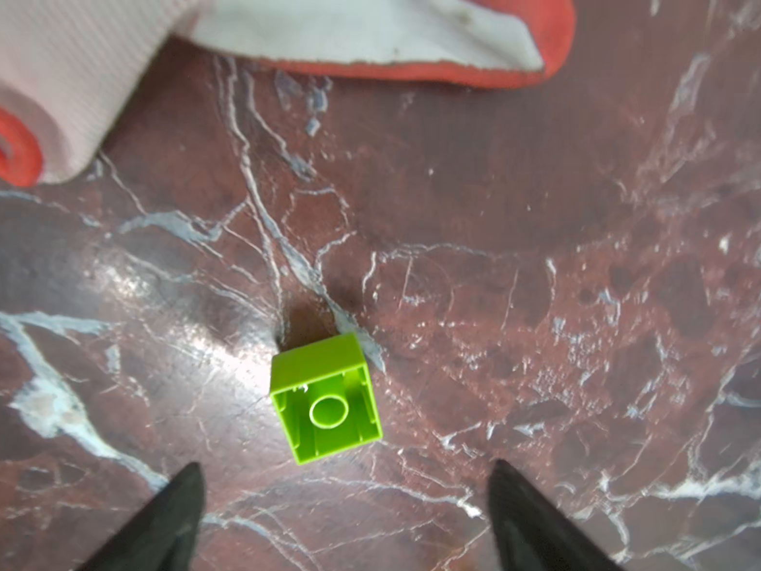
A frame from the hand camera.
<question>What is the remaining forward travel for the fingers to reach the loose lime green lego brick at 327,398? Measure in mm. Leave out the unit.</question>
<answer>25</answer>
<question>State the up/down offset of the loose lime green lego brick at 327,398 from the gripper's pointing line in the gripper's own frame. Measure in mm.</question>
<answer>up by 3</answer>
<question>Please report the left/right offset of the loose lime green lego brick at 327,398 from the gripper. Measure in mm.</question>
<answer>left by 7</answer>
